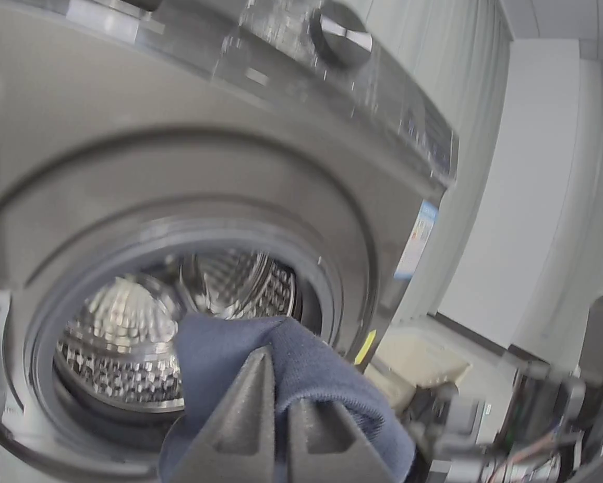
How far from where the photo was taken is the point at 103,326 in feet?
1.399

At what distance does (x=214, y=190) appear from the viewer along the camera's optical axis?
19.8 cm

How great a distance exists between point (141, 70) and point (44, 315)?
185 millimetres

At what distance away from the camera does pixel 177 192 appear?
0.182 meters

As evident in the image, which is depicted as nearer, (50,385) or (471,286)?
(50,385)

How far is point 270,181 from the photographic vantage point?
224 millimetres

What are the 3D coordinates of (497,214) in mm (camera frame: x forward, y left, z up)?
(2097, -1712, 193)

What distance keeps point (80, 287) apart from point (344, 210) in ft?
0.812

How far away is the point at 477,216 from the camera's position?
221.6cm

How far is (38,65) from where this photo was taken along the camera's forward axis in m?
0.090

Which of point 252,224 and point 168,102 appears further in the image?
point 252,224

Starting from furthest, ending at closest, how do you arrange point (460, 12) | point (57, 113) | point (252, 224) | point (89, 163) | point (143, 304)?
point (460, 12)
point (143, 304)
point (252, 224)
point (89, 163)
point (57, 113)

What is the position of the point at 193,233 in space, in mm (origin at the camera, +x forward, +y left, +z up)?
(191, 80, 5)

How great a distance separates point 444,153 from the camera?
361 millimetres

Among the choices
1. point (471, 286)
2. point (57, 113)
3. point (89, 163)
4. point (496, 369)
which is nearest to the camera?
point (57, 113)

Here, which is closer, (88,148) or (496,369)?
(88,148)

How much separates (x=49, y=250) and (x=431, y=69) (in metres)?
1.626

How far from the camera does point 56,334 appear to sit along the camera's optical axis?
0.501 ft

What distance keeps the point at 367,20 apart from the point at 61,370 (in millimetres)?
1304

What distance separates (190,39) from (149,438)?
1.399ft

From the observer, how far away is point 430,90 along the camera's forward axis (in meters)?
1.229

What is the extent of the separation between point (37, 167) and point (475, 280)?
2.693 meters

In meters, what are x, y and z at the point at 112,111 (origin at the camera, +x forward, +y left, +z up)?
(0.128, 0.113, 0.077)
